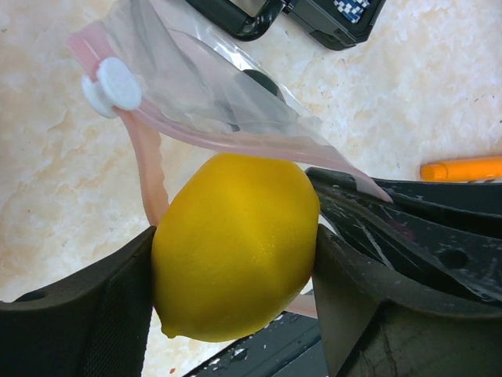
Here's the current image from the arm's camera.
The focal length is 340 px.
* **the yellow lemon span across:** 6.0 cm
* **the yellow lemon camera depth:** 11.2 cm
